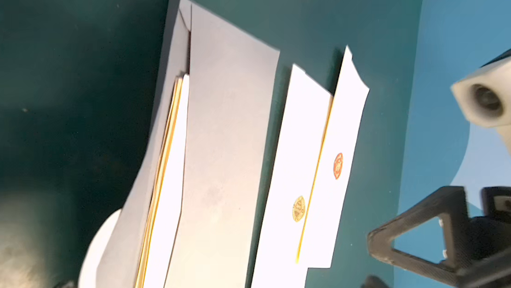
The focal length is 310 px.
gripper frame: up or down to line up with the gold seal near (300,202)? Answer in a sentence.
To aim directly at the gold seal near (300,202), the end effector must shift, in its own frame, down.
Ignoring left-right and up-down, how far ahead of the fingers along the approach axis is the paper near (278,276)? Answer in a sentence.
Only counting the approach direction, the paper near (278,276) is forward of the fingertip plane by 12 centimeters.
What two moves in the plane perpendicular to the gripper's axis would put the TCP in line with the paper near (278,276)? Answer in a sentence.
The in-plane displacement from the gripper axis to the paper near (278,276) amounts to 5 centimeters to the right and 16 centimeters down.
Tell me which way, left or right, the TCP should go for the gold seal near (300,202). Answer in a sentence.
The lateral correction needed for the gold seal near (300,202) is to the right.
